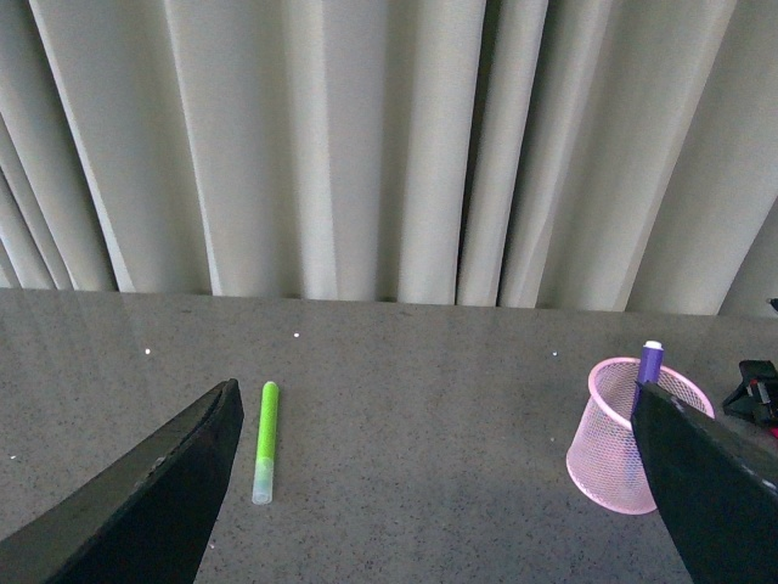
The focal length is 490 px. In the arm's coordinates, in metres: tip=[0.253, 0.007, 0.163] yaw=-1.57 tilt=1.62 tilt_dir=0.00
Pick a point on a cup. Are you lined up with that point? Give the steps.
Cup: at (610, 456)
Where the gripper would land if lowered vertically: below the picture
Gap right in the picture ≈ 0.171 m
Gap up in the picture ≈ 0.199 m
Picture right, in the arm's axes = (cos(yaw), sin(yaw)) = (cos(-1.57), sin(-1.57)) = (0.001, -1.000)
Picture up, in the arm's axes = (-sin(yaw), cos(yaw)) = (1.000, 0.001)
Move = gap right × picture right + gap up × picture up = 0.171 × (0.001, -1.000) + 0.199 × (1.000, 0.001) = (0.199, -0.171) m
New position = tip + move = (0.253, 0.007) + (0.199, -0.171) = (0.452, -0.164) m
Distance to move = √(0.199² + (-0.171)²) = 0.262 m
Lined up (within 0.02 m)? 0.262 ≥ 0.02, so no
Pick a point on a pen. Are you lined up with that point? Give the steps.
Pen: at (648, 365)
Where the gripper would land if lowered vertically: below the picture
Gap right in the picture ≈ 0.208 m
Gap up in the picture ≈ 0.246 m
Picture right, in the arm's axes = (cos(yaw), sin(yaw)) = (cos(-1.57), sin(-1.57)) = (0.001, -1.000)
Picture up, in the arm's axes = (-sin(yaw), cos(yaw)) = (1.000, 0.001)
Move = gap right × picture right + gap up × picture up = 0.208 × (0.001, -1.000) + 0.246 × (1.000, 0.001) = (0.246, -0.208) m
New position = tip + move = (0.253, 0.007) + (0.246, -0.208) = (0.499, -0.201) m
Distance to move = √(0.246² + (-0.208)²) = 0.322 m
Lined up (within 0.02 m)? 0.322 ≥ 0.02, so no
